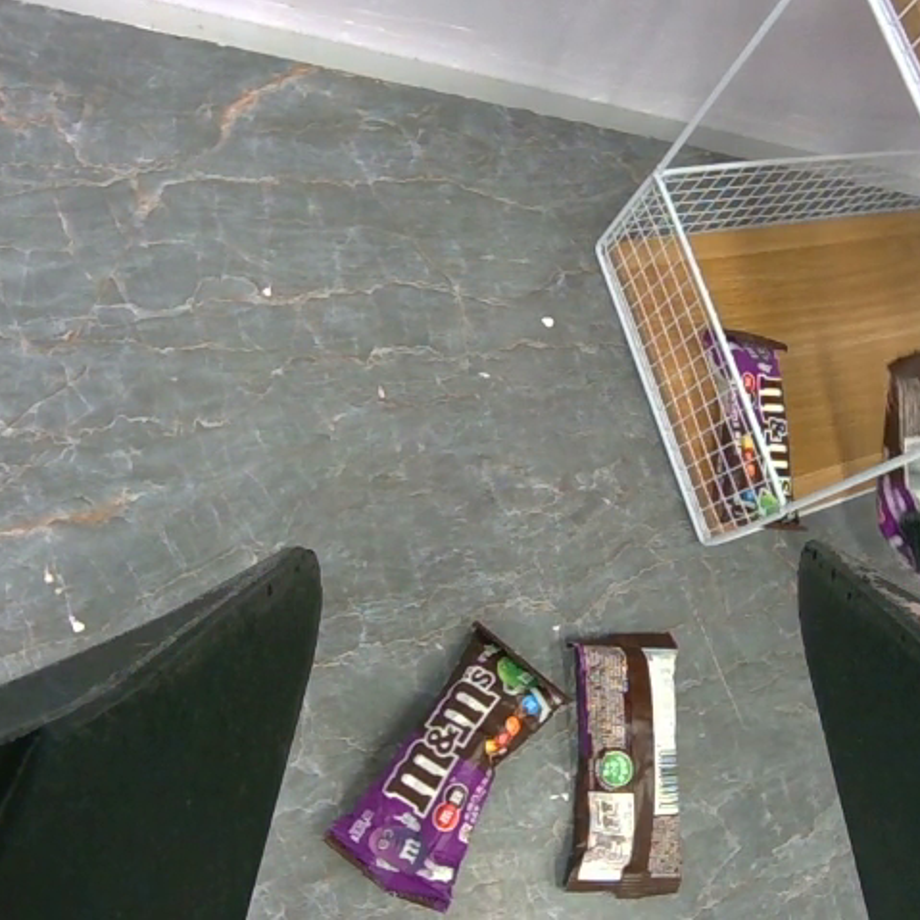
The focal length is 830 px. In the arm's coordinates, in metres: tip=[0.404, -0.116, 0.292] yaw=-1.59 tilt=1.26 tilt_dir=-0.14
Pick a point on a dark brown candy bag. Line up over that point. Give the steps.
Dark brown candy bag: pixel (629, 838)
Spot straight below the gripper: (352, 692)
Gap right in the image ~ 0.136 m
Gap up in the image ~ -0.067 m
Image right, in the arm's axes = (cos(yaw), sin(yaw)) = (cos(-1.59), sin(-1.59)) = (-0.019, -1.000)
Image up, in the arm's axes = (-sin(yaw), cos(yaw)) = (1.000, -0.019)
Move = gap right * image right + gap up * image up = 0.136 * (-0.019, -1.000) + (-0.067) * (1.000, -0.019) = (-0.070, -0.135) m
Goal = tip + move = (0.404, -0.116) + (-0.070, -0.135) = (0.334, -0.251) m
Distance to move = sqrt((-0.070)**2 + (-0.135)**2) = 0.152 m
Lined up before moving (within 0.02 m)? 0.152 >= 0.02, so no
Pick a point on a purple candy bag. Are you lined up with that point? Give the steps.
Purple candy bag: pixel (402, 832)
Spot straight below the gripper: (352, 692)
Gap right in the image ~ 0.023 m
Gap up in the image ~ -0.061 m
Image right, in the arm's axes = (cos(yaw), sin(yaw)) = (cos(-1.59), sin(-1.59)) = (-0.019, -1.000)
Image up, in the arm's axes = (-sin(yaw), cos(yaw)) = (1.000, -0.019)
Move = gap right * image right + gap up * image up = 0.023 * (-0.019, -1.000) + (-0.061) * (1.000, -0.019) = (-0.061, -0.022) m
Goal = tip + move = (0.404, -0.116) + (-0.061, -0.022) = (0.343, -0.138) m
Distance to move = sqrt((-0.061)**2 + (-0.022)**2) = 0.065 m
Lined up (within 0.02 m)? 0.065 >= 0.02, so no
